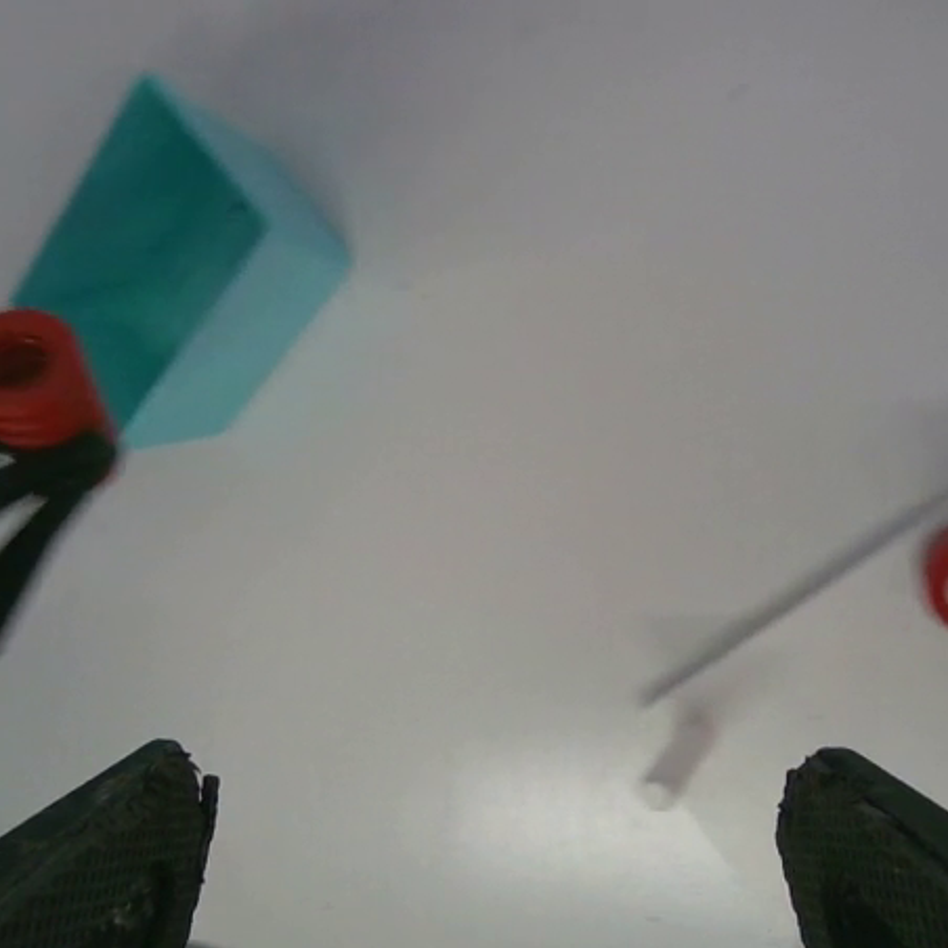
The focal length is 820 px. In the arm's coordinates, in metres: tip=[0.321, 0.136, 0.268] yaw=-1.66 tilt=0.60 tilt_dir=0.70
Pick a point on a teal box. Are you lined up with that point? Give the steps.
Teal box: at (187, 263)
Spot straight below the gripper: (769, 559)
Error right in the picture ≈ -0.296 m
Error up in the picture ≈ 0.148 m
Picture right, in the arm's axes = (cos(yaw), sin(yaw)) = (cos(-1.66), sin(-1.66)) = (-0.089, -0.996)
Picture up, in the arm's axes = (-sin(yaw), cos(yaw)) = (0.996, -0.089)
Move = error right × picture right + error up × picture up = -0.296 × (-0.089, -0.996) + 0.148 × (0.996, -0.089) = (0.174, 0.282) m
New position = tip + move = (0.321, 0.136) + (0.174, 0.282) = (0.495, 0.418) m
Distance to move = √(0.174² + 0.282²) = 0.331 m
Lined up (within 0.02 m)? 0.331 ≥ 0.02, so no
